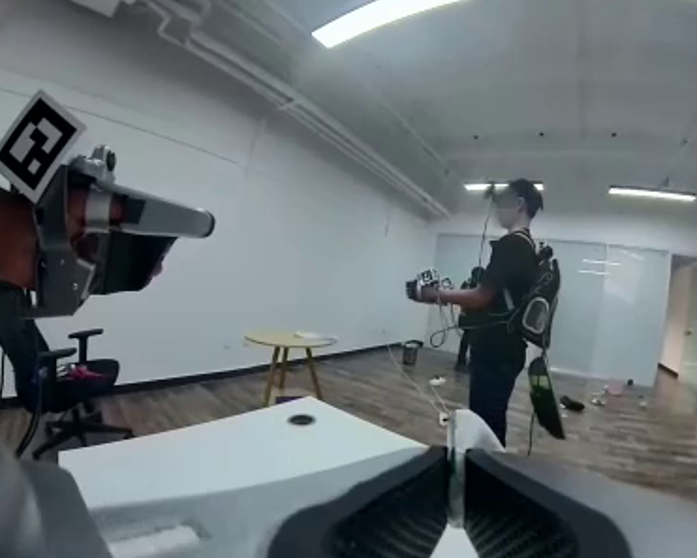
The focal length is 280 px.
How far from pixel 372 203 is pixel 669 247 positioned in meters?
4.476

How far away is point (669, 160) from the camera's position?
6.703ft

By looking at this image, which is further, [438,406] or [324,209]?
[324,209]

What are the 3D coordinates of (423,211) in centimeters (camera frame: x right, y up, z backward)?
(126.0, 121.4, -491.1)

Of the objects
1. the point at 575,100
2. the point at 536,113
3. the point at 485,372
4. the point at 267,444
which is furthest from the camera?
the point at 536,113

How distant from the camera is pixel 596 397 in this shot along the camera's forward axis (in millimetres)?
2223

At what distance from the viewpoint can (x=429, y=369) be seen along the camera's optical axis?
11.631ft

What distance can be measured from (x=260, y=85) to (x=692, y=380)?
6.585m

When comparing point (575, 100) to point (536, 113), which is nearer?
point (575, 100)

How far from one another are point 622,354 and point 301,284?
4.513 metres

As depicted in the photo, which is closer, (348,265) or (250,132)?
(250,132)

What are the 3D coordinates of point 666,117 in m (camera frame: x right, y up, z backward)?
(3.199, 2.034, -1.685)

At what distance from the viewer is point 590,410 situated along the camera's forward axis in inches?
75.37

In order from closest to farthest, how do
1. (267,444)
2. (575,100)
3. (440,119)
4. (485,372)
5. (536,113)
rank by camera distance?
1. (267,444)
2. (485,372)
3. (575,100)
4. (536,113)
5. (440,119)

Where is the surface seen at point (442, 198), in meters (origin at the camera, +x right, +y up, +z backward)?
(1.608, 1.498, -4.931)

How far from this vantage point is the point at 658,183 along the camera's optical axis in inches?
100.26

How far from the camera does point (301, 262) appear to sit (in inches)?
130.27

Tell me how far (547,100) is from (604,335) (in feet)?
10.973

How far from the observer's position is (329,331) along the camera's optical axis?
3.656m

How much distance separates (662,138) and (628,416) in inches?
135.47

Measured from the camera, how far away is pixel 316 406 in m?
0.668

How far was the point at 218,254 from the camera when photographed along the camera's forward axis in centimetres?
266.5

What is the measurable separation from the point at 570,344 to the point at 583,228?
1.873m
